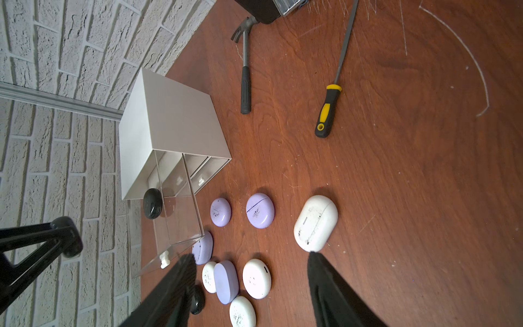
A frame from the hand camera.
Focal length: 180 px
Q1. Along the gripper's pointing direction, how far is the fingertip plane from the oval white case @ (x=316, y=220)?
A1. 3.8in

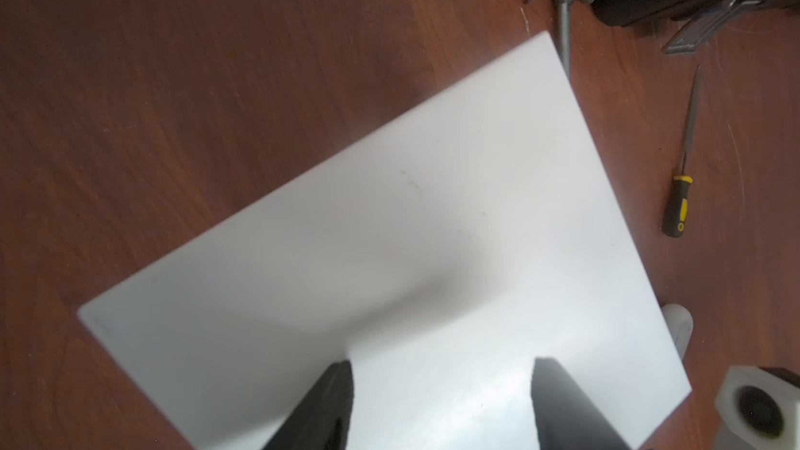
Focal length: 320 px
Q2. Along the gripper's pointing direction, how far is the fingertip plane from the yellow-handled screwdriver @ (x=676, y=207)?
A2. 9.0in

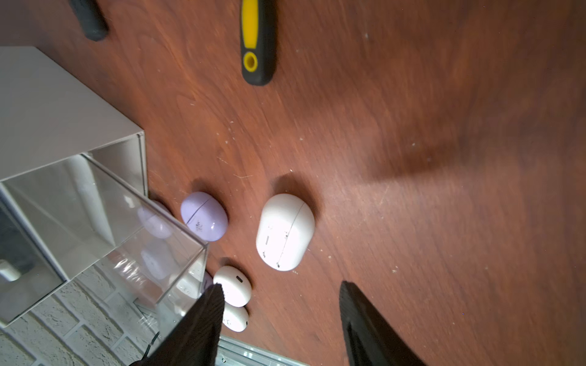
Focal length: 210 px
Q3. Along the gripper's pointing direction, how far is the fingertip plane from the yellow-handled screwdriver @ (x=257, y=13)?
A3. 2.0in

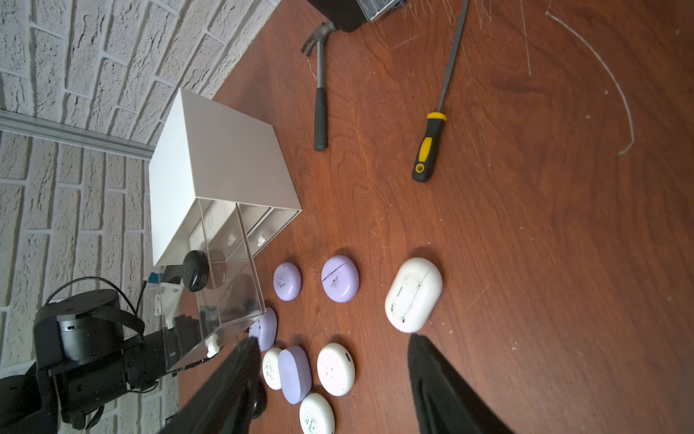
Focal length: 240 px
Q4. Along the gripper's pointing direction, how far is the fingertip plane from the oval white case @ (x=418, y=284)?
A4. 4.0in

